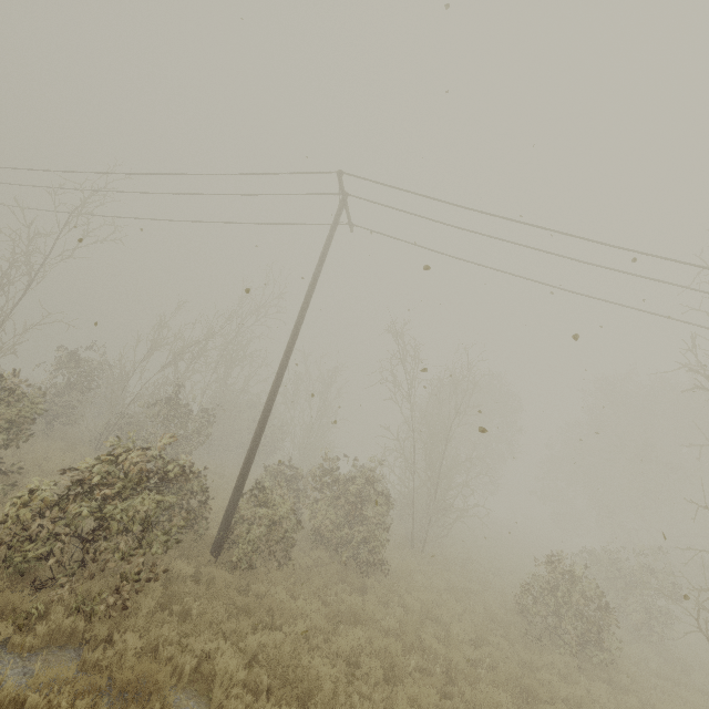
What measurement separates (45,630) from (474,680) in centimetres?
819

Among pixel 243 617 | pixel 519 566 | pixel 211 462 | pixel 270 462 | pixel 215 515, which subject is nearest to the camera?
pixel 243 617

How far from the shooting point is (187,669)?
5559mm

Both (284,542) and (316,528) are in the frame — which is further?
(316,528)

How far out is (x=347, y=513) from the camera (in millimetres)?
13094

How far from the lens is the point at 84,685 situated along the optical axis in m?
4.48

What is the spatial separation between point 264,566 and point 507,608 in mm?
9122

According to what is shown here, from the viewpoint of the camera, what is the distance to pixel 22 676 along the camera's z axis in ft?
15.8

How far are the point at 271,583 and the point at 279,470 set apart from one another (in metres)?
6.10

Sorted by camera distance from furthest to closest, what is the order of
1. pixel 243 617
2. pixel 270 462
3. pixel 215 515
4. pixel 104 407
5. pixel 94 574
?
pixel 270 462, pixel 104 407, pixel 215 515, pixel 243 617, pixel 94 574

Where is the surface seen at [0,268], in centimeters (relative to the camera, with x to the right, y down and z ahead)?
(-1490, -361, 1492)

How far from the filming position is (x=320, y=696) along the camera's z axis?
5.70 meters

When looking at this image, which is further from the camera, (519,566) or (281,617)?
(519,566)

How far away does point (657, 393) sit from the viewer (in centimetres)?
2977

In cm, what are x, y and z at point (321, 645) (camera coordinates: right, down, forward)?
(-68, 606, 738)

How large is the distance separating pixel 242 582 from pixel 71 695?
4732mm

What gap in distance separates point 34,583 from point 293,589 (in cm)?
552

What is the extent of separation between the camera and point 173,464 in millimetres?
8602

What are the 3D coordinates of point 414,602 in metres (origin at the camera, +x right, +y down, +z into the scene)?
(1.81, 7.43, 10.63)

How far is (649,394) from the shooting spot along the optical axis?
3039cm
